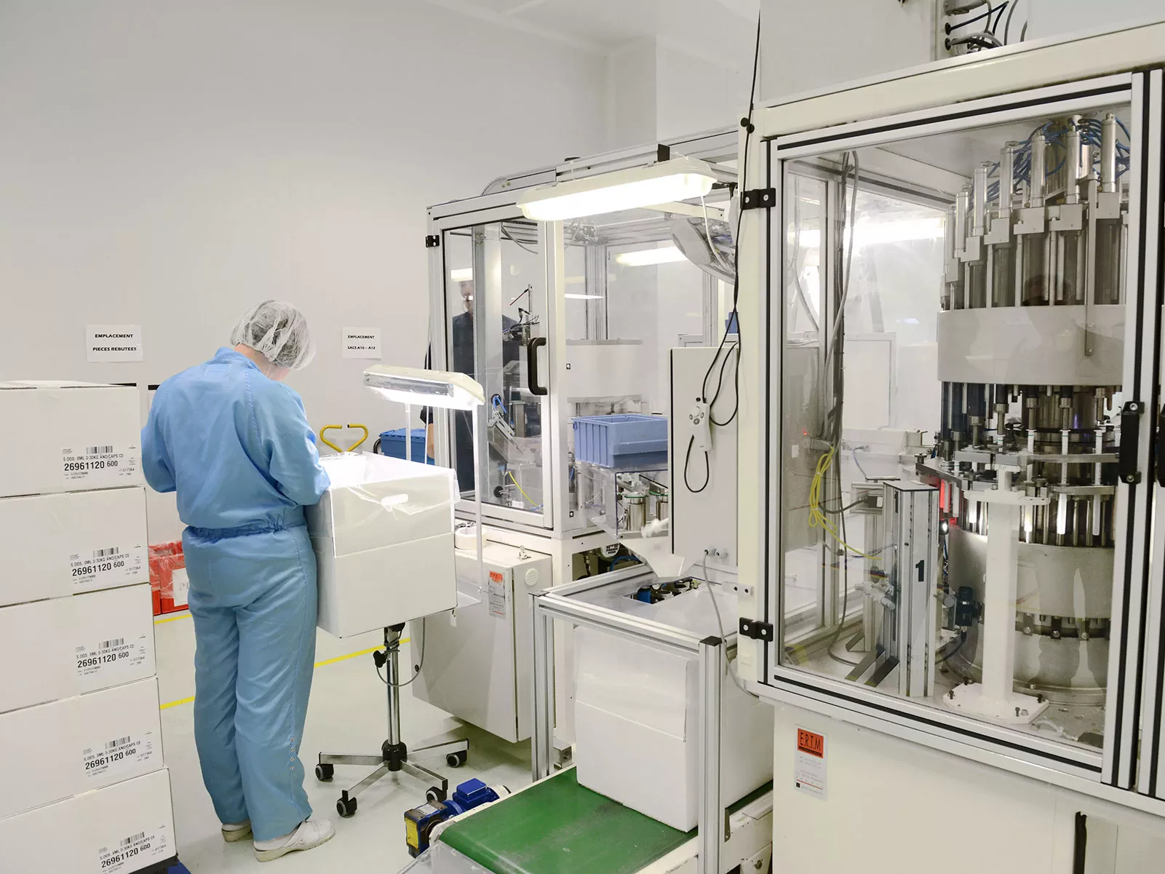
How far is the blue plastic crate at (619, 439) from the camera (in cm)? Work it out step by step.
Opposite edges: (574, 444), (667, 440)
Real size ≈ 29.4 cm
Apparent size = sqrt((667 - 574)^2 + (444 - 440)^2) = 93 px
Focal length ≈ 830 px
Distance from the camera = focal length * real size / apparent size = 830 * 29.4 / 93 = 262.4 cm
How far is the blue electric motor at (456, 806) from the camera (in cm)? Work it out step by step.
Opposite edges: (409, 852), (506, 787)
Real size ≈ 30.7 cm
Apparent size = sqrt((506 - 409)^2 + (852 - 787)^2) = 117 px
Distance from the camera = focal length * real size / apparent size = 830 * 30.7 / 117 = 217.8 cm
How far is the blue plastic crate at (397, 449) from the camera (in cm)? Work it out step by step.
Opposite edges: (379, 434), (434, 463)
Real size ≈ 31.0 cm
Apparent size = sqrt((434 - 379)^2 + (463 - 434)^2) = 62 px
Distance from the camera = focal length * real size / apparent size = 830 * 31.0 / 62 = 415.0 cm
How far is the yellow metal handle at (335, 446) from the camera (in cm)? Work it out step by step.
Opposite edges: (319, 437), (368, 436)
Real size ≈ 25.6 cm
Apparent size = sqrt((368 - 319)^2 + (437 - 436)^2) = 49 px
Distance from the camera = focal length * real size / apparent size = 830 * 25.6 / 49 = 433.6 cm
